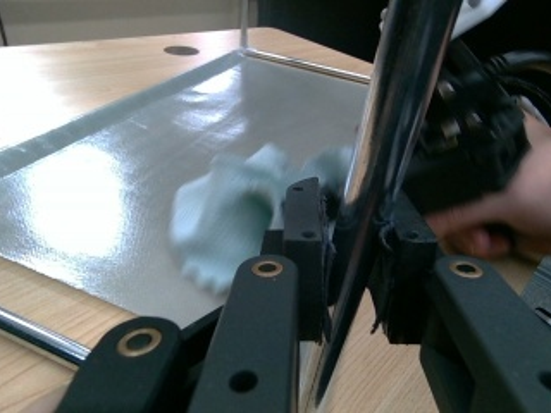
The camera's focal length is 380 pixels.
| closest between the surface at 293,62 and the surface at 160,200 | The surface at 160,200. |
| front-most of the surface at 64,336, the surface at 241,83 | The surface at 64,336. |
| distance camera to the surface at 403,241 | 7.6cm. |
